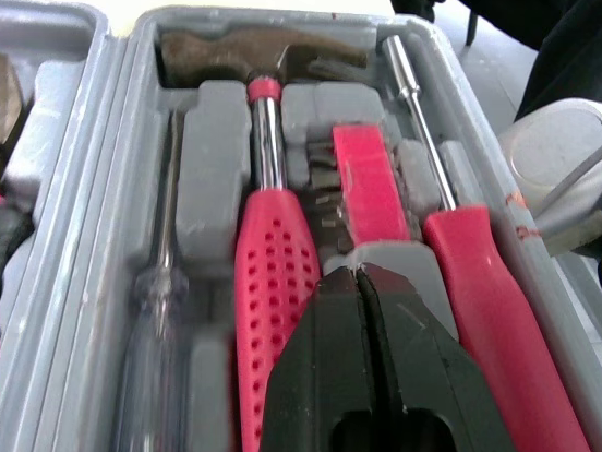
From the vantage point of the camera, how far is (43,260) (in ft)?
0.328

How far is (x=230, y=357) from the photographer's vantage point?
97 mm

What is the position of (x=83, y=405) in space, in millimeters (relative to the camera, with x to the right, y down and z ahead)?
(-43, 35, 85)

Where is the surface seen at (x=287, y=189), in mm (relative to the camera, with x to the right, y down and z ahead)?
(-4, -10, 123)

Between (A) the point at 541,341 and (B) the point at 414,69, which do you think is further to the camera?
(B) the point at 414,69

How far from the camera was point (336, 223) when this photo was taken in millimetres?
120

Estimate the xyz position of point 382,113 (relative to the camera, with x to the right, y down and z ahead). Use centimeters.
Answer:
(2.7, -3.7, 14.0)

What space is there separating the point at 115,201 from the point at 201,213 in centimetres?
2.2

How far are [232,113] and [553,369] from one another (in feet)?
0.367

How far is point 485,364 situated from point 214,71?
0.125m

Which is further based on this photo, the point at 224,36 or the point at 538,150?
the point at 538,150

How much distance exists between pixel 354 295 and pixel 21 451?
0.223ft

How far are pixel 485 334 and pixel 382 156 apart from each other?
0.191 feet

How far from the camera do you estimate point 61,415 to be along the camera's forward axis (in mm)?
83

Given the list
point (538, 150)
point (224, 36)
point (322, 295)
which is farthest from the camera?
point (538, 150)

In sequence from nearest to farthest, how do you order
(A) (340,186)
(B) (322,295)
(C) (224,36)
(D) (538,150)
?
(B) (322,295)
(A) (340,186)
(C) (224,36)
(D) (538,150)

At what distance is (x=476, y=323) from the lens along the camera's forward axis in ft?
0.332

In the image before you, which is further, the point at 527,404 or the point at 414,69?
the point at 414,69

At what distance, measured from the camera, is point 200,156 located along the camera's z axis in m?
0.124

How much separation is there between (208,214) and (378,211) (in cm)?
4.5

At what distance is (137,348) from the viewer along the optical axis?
0.321 feet

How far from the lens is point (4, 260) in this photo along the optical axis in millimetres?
100

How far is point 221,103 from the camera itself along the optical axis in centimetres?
13.7
